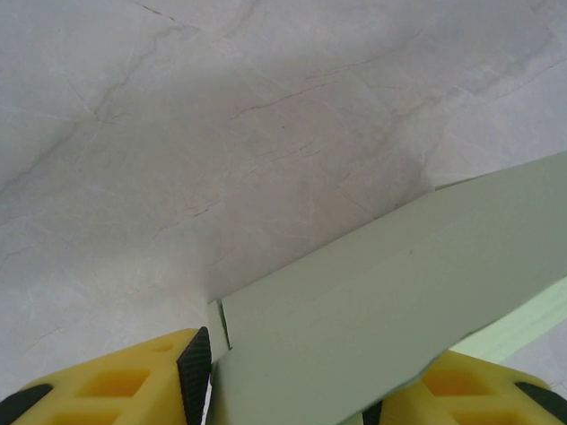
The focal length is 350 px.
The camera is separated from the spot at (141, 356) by 7.2 centimeters.
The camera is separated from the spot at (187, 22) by 19.6 centimeters.
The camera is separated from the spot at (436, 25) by 23.8 centimeters.
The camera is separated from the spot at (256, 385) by 7.0 centimeters.
